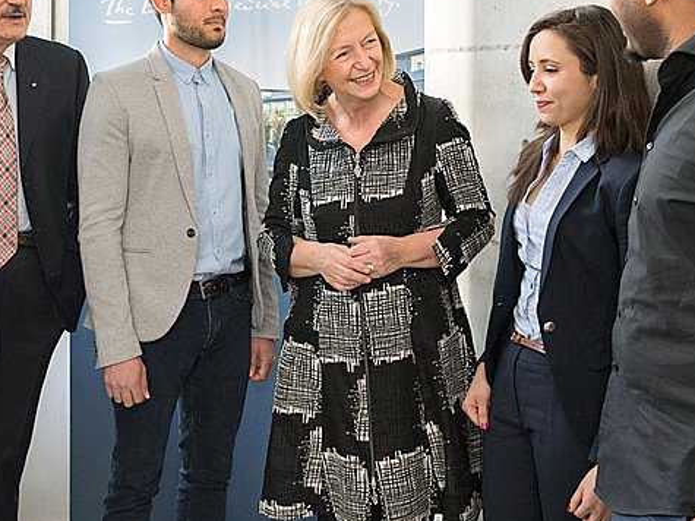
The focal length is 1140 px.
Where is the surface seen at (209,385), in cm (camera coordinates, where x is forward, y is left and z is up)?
(303, 37, -33)

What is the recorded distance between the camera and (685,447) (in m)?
1.56

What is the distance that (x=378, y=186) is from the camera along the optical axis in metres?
2.62

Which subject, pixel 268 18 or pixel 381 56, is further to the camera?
pixel 268 18

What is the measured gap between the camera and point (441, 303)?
2.67 meters

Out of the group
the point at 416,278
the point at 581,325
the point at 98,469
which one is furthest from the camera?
the point at 98,469

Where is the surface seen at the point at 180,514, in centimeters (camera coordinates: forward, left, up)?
(322, 47, -72)

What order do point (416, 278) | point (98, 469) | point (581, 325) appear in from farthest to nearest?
1. point (98, 469)
2. point (416, 278)
3. point (581, 325)

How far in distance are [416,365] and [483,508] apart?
13.9 inches

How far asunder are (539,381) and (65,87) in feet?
4.92

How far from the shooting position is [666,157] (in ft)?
5.10

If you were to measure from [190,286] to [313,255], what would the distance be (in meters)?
0.46

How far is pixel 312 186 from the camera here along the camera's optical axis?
268cm

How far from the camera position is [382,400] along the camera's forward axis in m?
2.60

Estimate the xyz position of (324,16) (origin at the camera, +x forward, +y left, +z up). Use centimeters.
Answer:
(262, 5, 56)

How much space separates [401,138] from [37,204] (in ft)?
3.16

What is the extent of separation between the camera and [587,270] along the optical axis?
2.20 m

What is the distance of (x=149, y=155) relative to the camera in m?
2.89

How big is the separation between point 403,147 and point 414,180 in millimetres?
82

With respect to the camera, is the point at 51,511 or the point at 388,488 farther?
the point at 51,511

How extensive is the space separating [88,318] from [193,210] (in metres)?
0.40

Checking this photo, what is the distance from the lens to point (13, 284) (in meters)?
2.89

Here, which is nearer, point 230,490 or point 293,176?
point 293,176
